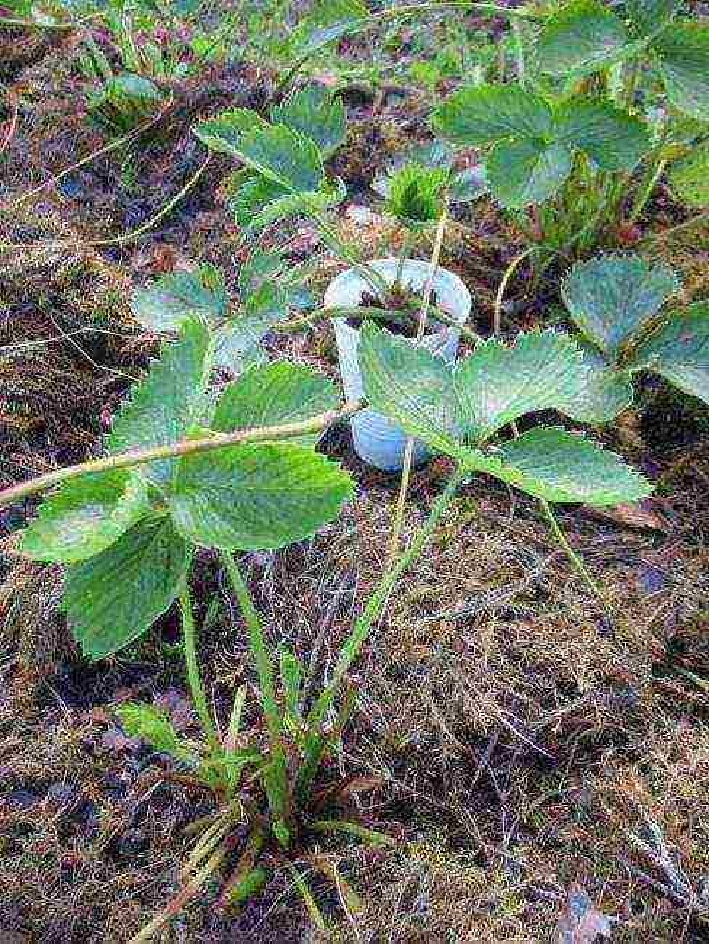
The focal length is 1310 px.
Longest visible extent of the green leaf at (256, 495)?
about 55 mm
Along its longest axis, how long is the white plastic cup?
about 98 mm
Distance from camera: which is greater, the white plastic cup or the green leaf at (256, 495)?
the white plastic cup
